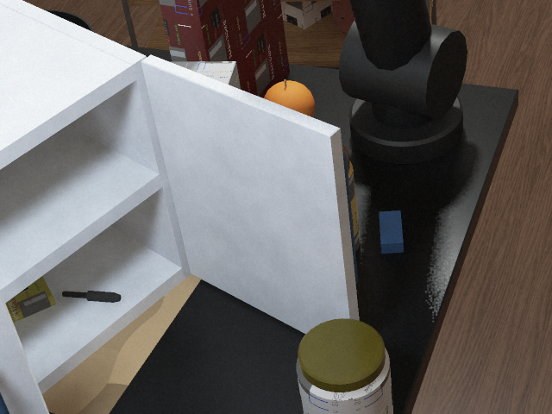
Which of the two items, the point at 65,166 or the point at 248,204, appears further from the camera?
the point at 65,166

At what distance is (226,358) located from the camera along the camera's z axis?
44.66 inches

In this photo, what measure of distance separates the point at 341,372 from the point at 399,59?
429mm

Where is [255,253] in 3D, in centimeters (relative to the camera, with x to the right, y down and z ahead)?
(-2.1, 4.7, 111.3)

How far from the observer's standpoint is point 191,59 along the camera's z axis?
1.307 meters

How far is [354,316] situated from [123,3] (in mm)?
1214

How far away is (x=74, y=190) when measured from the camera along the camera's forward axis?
1127 mm

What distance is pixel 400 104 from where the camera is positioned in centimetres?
129.4

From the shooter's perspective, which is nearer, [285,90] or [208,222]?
[208,222]

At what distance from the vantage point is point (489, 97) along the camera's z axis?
1420mm

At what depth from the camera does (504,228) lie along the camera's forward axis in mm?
2175

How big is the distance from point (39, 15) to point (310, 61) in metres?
1.069

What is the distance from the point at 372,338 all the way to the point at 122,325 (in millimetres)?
309

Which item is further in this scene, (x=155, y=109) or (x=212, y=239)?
(x=212, y=239)

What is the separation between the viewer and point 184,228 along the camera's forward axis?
1.181m

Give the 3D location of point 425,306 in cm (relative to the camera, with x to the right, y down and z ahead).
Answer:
(15.7, 10.5, 115.6)

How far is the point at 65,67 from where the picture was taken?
1053 millimetres
